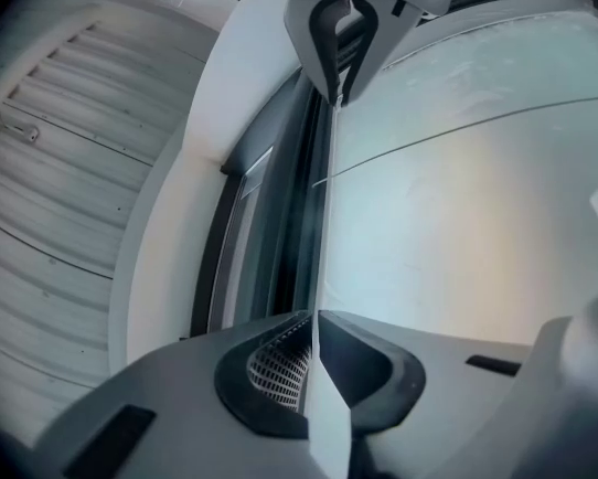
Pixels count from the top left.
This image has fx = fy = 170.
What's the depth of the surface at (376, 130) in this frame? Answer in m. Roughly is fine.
Approx. 0.23 m
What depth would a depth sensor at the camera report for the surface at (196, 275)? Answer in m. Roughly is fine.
Approx. 0.76 m
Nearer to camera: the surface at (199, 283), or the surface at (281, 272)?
The surface at (281, 272)
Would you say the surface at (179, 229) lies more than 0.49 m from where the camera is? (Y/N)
Y
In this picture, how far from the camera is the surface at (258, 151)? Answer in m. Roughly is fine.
Approx. 0.69 m
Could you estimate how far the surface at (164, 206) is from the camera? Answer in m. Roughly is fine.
Approx. 0.69 m
